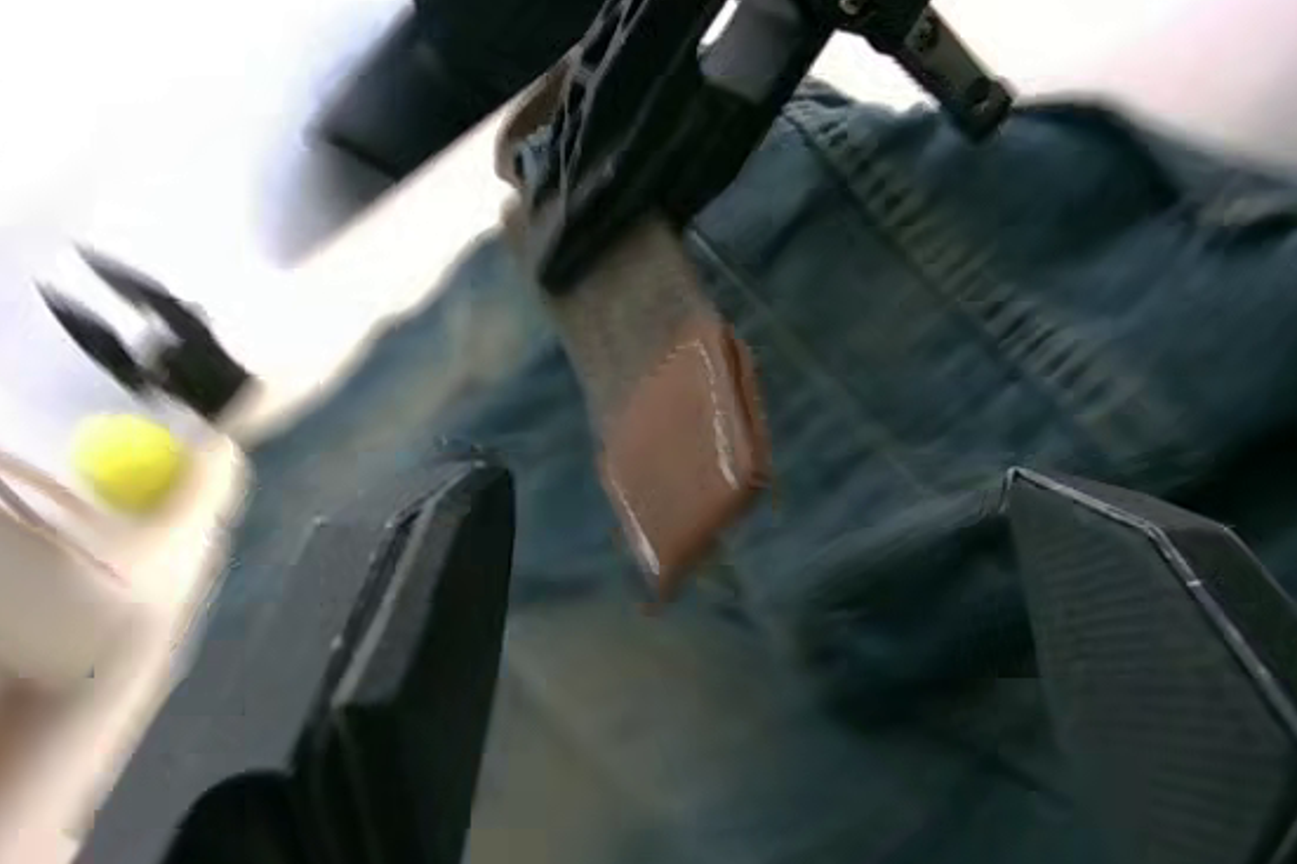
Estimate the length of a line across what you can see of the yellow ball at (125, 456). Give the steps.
True span ≈ 6.0 cm
Endpoints: (100, 495), (149, 421)
Apparent span = √((149 - 100)² + (495 - 421)²) = 89 px
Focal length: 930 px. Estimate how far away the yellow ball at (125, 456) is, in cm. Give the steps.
Distance = focal length · true span / apparent span = 930 · 6.0 / 89 = 62.7 cm
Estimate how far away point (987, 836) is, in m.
0.150
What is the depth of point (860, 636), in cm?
18.2
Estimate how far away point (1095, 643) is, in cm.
8.3
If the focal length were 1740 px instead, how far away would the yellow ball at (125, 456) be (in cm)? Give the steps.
Distance = focal length · true span / apparent span = 1740 · 6.0 / 89 = 117.3 cm
